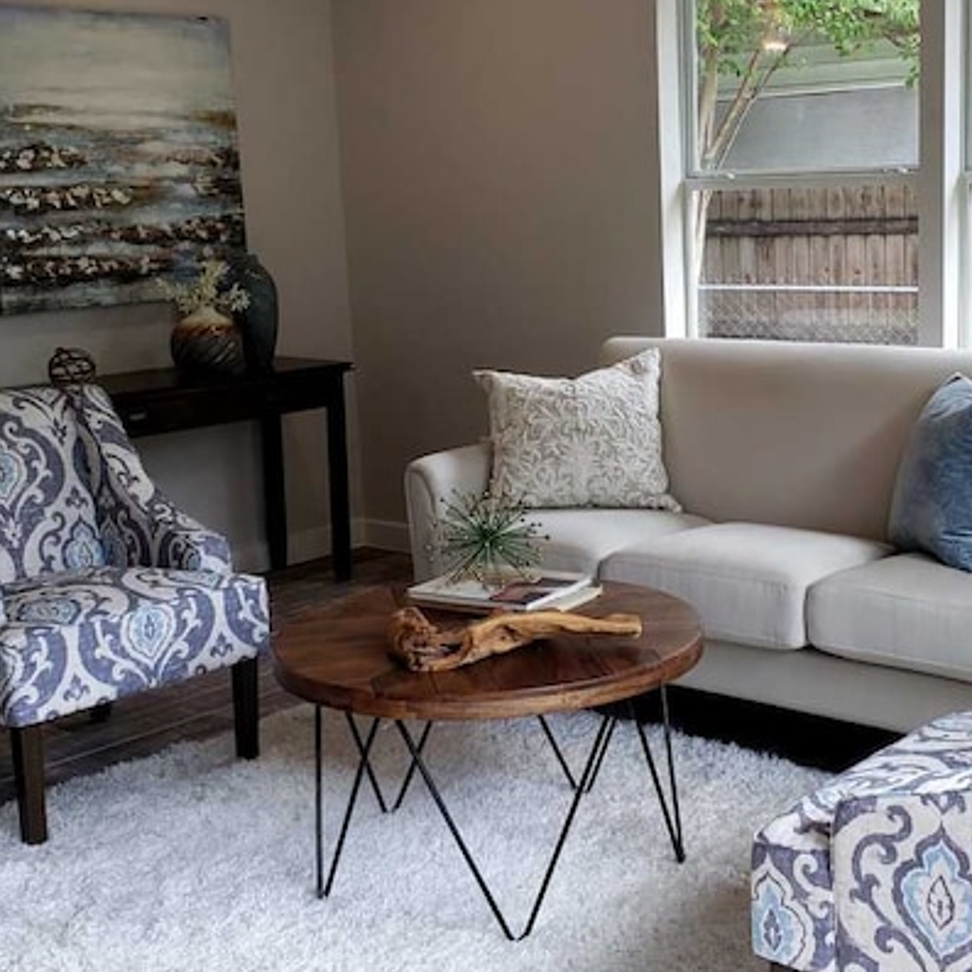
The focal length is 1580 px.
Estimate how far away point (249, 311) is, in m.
5.047
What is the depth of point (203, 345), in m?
4.934
